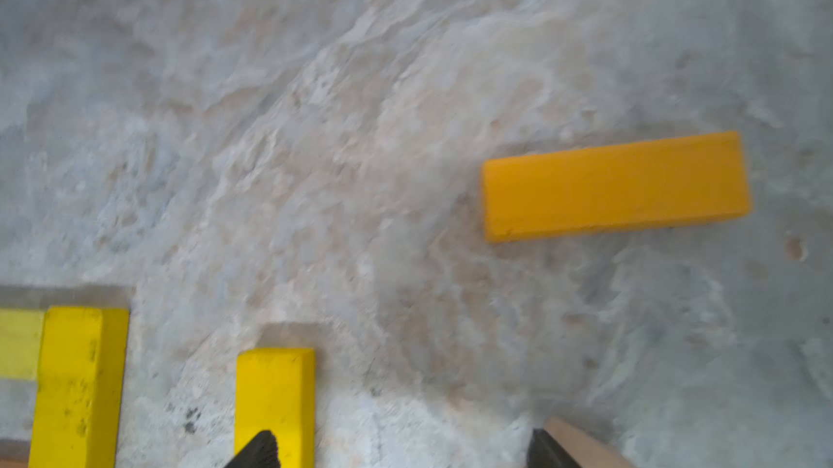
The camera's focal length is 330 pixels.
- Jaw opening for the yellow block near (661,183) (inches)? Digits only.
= 1.2
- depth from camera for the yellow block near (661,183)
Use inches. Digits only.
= 4.8
